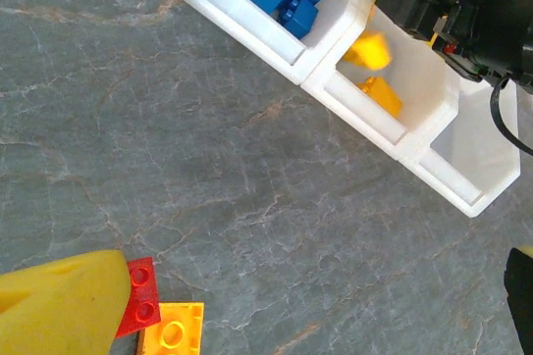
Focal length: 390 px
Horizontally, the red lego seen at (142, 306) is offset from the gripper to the left.
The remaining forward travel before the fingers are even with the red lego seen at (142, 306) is 2.2 inches.
